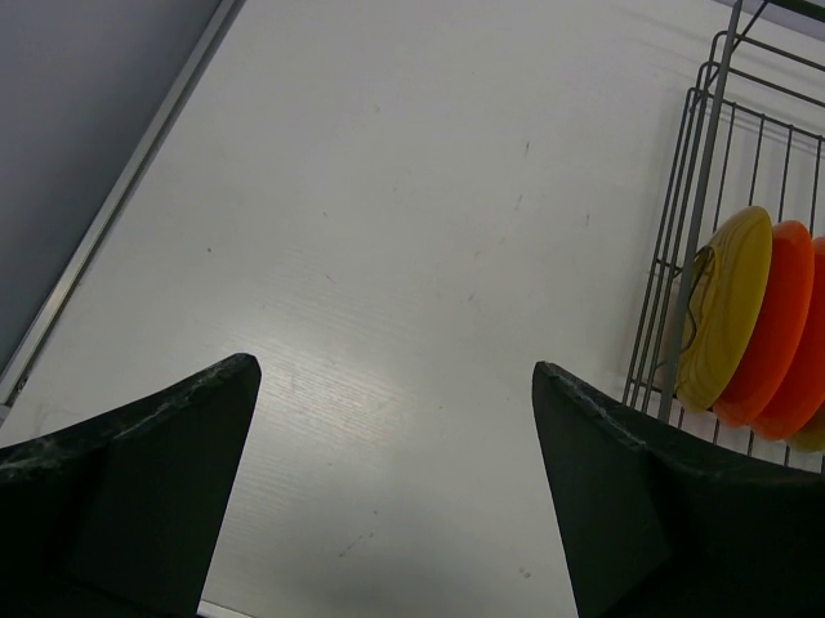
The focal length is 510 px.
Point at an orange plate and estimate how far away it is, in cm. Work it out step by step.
Pixel: (780, 325)
Edges: (739, 425), (805, 229)
Apparent size = √((805 − 739)² + (425 − 229)²) = 207 px
Physical size ≈ 12.9 cm
Depth = focal length × physical size ÷ apparent size = 510 × 12.9 ÷ 207 = 31.8 cm
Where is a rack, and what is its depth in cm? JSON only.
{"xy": [745, 153], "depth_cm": 48.9}
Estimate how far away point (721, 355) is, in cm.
29.9
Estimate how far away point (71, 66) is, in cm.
38.0
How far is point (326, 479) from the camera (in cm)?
36.9
